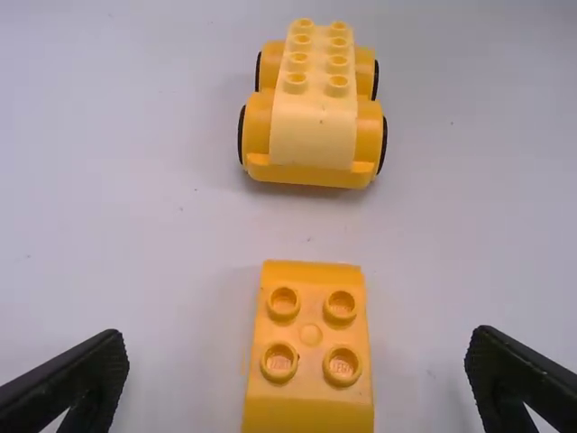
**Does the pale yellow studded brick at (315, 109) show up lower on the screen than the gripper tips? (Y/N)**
N.

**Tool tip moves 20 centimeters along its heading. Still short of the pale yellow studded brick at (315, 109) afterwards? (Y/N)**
N

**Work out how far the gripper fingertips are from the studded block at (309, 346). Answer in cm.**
It measures 0.4 centimeters.

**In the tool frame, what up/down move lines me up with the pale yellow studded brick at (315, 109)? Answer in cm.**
It's 5.2 centimeters up in the gripper's frame.

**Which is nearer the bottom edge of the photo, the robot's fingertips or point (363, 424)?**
Point (363, 424) is nearer the bottom of the photo than the robot's fingertips.

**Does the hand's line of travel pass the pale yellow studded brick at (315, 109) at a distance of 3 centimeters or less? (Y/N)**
N

